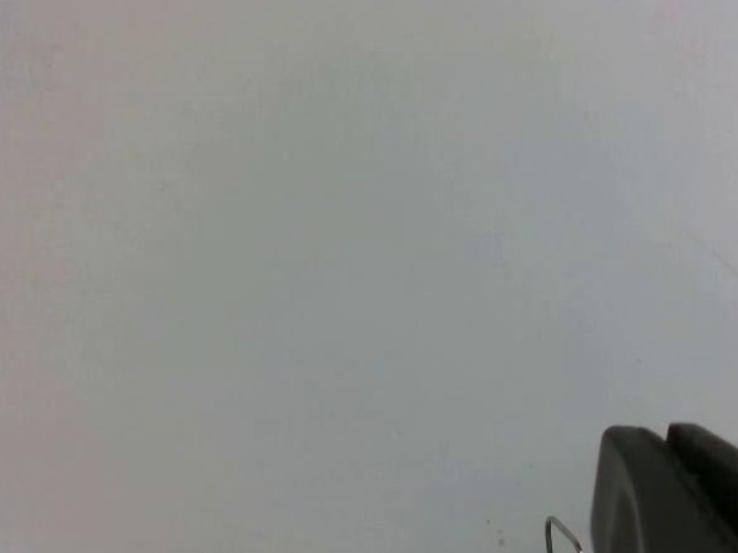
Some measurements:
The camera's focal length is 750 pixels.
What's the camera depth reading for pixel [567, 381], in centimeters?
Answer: 60.7
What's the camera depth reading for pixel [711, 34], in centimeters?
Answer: 58.3
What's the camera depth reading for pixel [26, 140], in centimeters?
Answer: 54.3
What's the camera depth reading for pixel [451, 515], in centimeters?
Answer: 61.7
